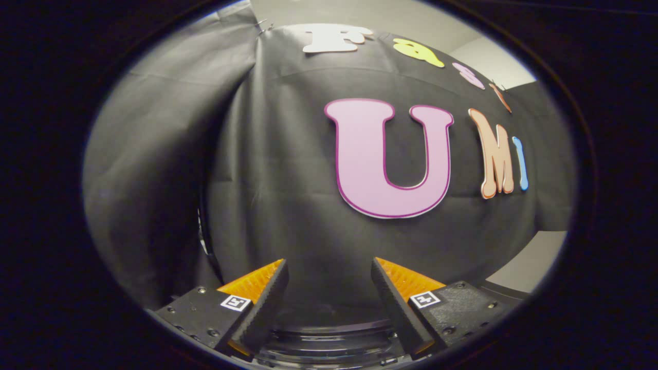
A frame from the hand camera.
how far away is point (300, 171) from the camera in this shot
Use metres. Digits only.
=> 0.339
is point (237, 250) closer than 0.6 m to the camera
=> yes
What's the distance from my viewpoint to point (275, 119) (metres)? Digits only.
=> 0.343
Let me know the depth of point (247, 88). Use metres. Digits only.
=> 0.326
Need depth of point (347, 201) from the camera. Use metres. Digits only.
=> 0.339
